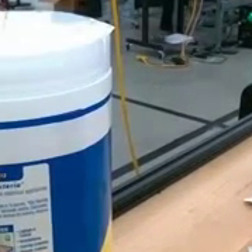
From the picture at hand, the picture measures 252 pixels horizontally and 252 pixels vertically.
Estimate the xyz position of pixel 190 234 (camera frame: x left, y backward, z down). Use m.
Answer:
(-0.058, -0.420, 0.097)

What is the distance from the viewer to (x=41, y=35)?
0.191 metres

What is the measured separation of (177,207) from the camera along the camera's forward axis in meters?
0.460

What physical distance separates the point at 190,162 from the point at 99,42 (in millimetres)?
352

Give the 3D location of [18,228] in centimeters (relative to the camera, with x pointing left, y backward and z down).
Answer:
(4.7, -19.9, 4.4)

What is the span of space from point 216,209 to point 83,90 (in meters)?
0.302

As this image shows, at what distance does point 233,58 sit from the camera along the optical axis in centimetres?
449.2

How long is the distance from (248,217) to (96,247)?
0.256 m

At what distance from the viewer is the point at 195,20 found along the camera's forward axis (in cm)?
461.2

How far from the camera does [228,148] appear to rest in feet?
1.936

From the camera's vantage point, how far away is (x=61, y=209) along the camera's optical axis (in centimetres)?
20.4

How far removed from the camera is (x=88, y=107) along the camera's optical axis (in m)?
0.197

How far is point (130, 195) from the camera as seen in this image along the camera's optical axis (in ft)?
1.498

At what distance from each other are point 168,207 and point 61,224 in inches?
10.42

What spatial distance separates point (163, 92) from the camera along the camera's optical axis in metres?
3.482

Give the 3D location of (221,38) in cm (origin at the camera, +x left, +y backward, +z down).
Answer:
(-102.4, -488.7, -94.1)

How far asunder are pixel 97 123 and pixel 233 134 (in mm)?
429
